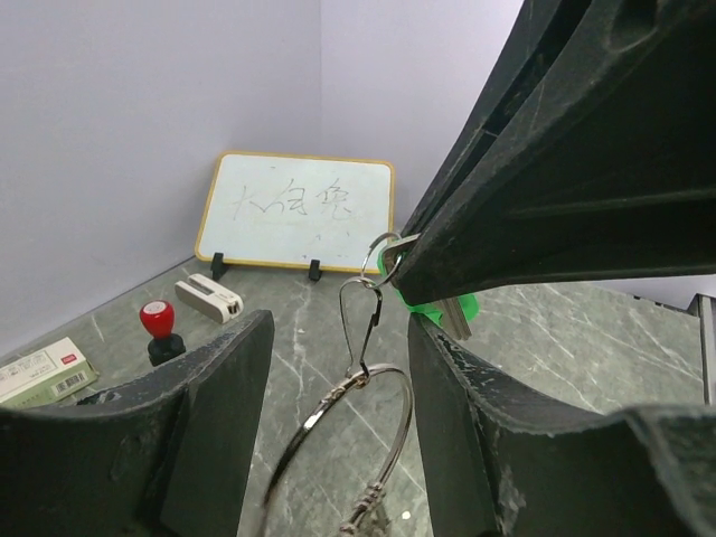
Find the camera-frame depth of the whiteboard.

It's roughly 70.1 centimeters from the lens.

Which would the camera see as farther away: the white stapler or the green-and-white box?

The white stapler is the more distant one.

